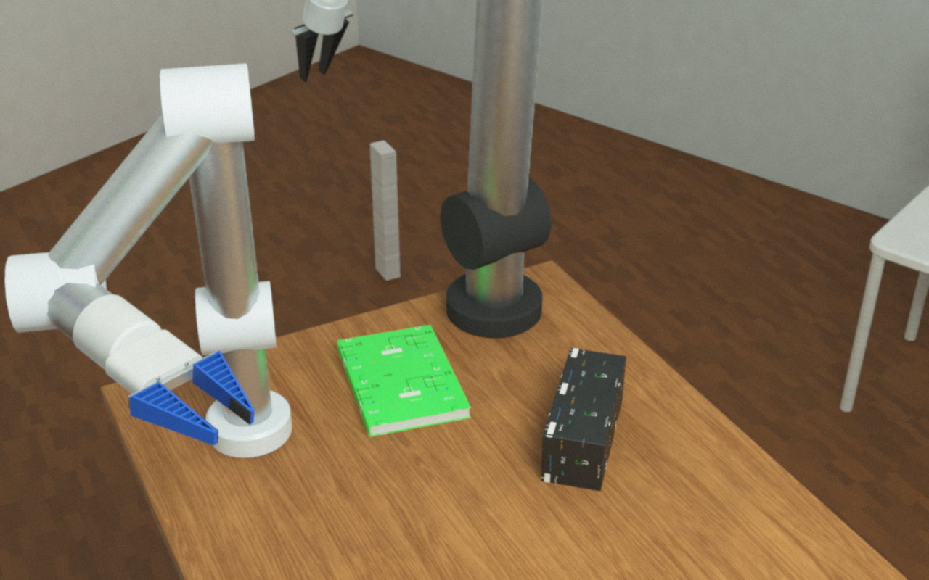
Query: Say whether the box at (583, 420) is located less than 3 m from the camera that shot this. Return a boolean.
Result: true
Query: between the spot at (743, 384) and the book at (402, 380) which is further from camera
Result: the spot at (743, 384)
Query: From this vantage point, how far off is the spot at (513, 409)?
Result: roughly 1.59 m
